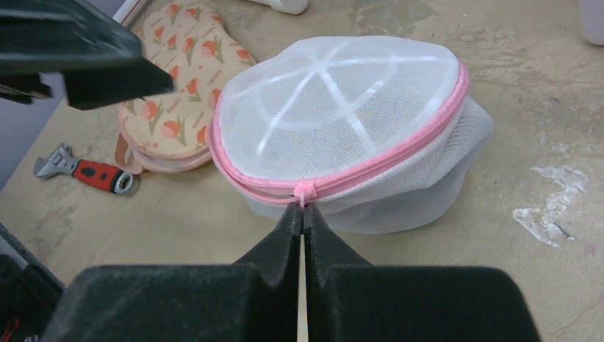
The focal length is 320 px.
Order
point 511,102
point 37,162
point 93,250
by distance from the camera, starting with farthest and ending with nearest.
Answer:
point 37,162 → point 93,250 → point 511,102

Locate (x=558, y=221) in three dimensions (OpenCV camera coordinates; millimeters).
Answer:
(176, 34, 213)

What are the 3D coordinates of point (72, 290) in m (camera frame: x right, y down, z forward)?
(-0.024, 0.013, 0.033)

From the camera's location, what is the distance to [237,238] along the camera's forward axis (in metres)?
0.317

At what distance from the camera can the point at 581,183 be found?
0.709 feet

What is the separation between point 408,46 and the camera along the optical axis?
0.175 metres

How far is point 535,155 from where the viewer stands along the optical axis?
0.770ft

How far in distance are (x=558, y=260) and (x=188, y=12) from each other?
0.524 metres

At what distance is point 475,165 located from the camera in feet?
0.821

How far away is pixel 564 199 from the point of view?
21.6 cm

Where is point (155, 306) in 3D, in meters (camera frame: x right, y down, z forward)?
(-0.015, 0.014, 0.032)

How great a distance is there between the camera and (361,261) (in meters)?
0.080

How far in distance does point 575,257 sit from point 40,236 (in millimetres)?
617

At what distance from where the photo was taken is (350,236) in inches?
10.63

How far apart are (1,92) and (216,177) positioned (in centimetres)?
19.6

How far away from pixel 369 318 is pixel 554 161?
10.49 inches

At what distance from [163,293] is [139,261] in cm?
37.9

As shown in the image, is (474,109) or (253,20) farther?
(253,20)

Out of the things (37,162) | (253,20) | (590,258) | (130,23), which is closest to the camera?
(590,258)

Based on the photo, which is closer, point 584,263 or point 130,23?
point 584,263

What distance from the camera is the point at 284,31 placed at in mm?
411

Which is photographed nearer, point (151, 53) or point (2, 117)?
point (151, 53)

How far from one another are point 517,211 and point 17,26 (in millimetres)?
316
